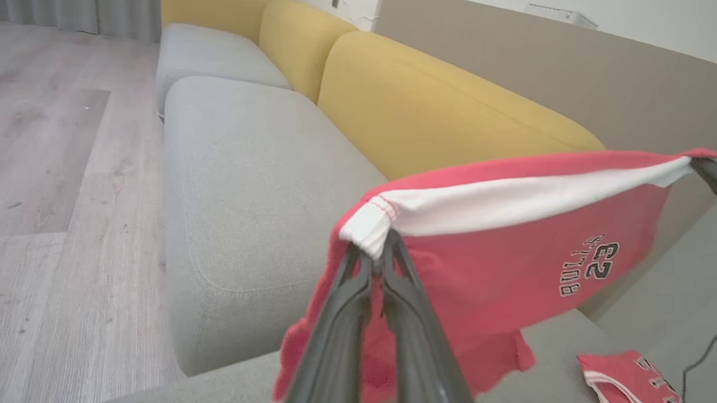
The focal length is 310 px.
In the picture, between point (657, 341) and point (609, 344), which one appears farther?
point (657, 341)

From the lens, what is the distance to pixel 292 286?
20.10 inches

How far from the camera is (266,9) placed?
2210 mm

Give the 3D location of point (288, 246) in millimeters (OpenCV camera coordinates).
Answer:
(-126, 82, 561)

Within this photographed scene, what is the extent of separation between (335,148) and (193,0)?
1.960m

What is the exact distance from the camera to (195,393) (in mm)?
341

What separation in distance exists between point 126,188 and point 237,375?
1.096 m

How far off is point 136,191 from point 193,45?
1.096 meters

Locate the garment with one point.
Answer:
(506,255)

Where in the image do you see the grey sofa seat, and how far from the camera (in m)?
(249, 181), 0.710 m

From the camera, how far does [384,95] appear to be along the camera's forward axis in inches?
40.84

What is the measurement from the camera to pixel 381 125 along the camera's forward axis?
1050mm

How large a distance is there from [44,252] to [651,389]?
1384mm

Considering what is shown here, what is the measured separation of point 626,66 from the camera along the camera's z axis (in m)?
0.680

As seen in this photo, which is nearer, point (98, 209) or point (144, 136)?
point (98, 209)

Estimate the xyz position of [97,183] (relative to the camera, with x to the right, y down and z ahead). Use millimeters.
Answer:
(-957, -65, 1140)

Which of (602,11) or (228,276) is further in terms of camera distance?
(602,11)

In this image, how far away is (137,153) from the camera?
1.381 metres

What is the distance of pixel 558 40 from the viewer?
2.674 ft
